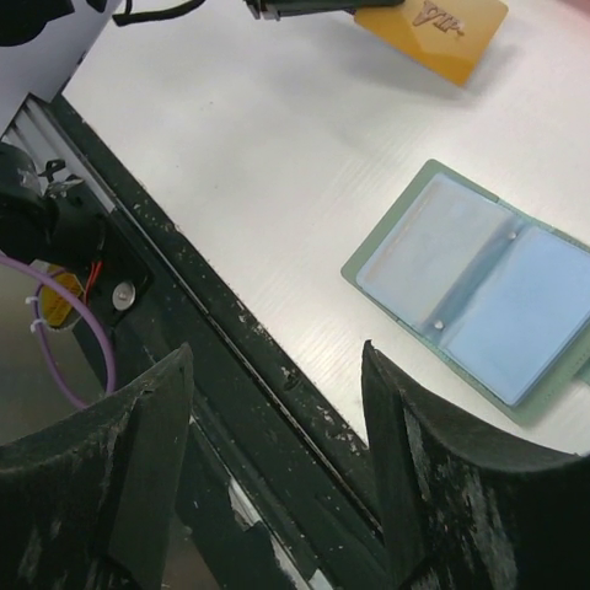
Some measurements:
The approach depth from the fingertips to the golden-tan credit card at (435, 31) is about 24 cm.
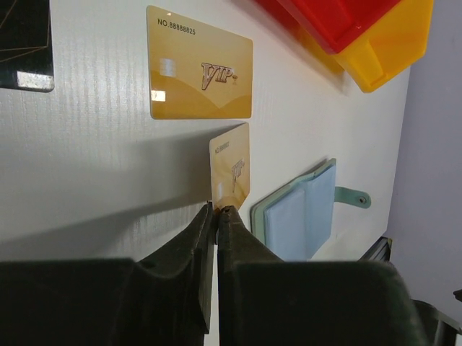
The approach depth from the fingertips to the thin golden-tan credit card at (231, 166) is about 3 cm.
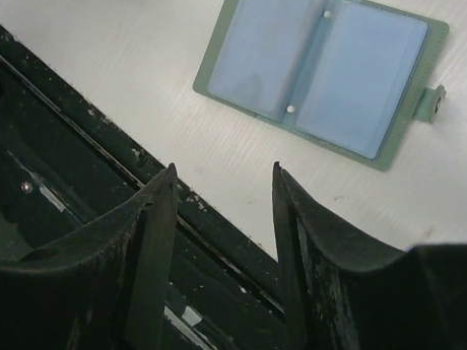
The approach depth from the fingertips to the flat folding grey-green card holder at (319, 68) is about 13 cm.
